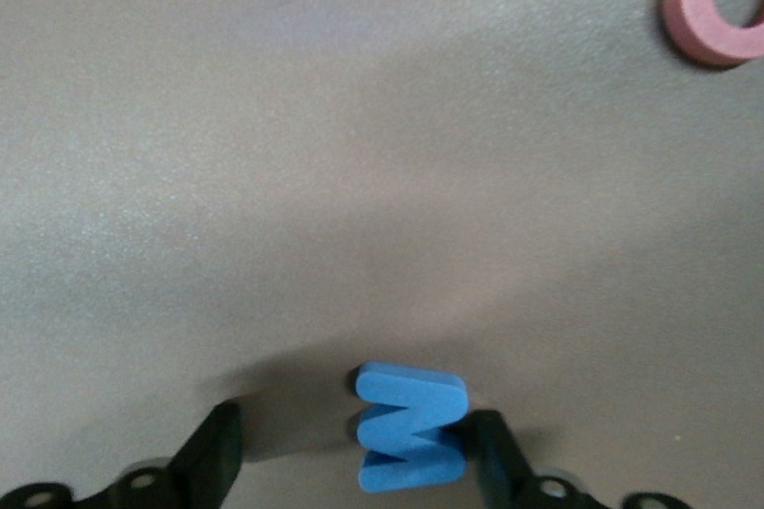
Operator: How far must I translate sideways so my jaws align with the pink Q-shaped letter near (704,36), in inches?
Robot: 3.4 right
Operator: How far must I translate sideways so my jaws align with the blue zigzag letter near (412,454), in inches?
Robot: 0.7 right
